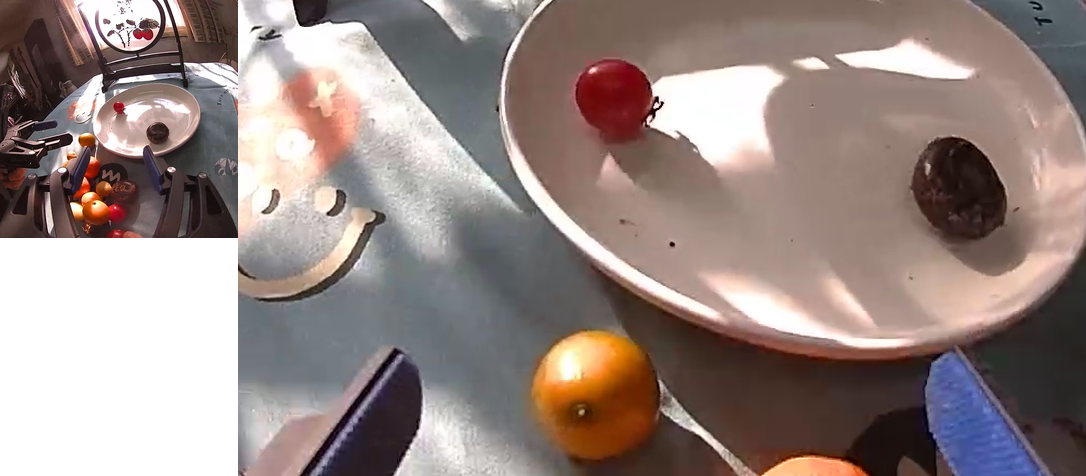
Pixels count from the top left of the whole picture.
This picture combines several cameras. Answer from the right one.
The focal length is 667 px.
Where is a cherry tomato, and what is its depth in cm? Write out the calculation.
Position in the image: (614, 96)
Edge pixels: (586, 67), (644, 129)
Size in the image = sqrt((644 - 586)**2 + (129 - 67)**2) = 85 px
Physical size ~ 3.5 cm
Depth = focal length * physical size / size in the image = 667 * 3.5 / 85 = 27.5 cm
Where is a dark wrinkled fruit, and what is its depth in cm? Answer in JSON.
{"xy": [959, 183], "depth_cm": 24.1}
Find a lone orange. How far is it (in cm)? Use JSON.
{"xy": [594, 394], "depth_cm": 17.0}
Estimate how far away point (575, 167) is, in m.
0.257
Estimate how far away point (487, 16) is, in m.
0.330
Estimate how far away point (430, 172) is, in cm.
26.4
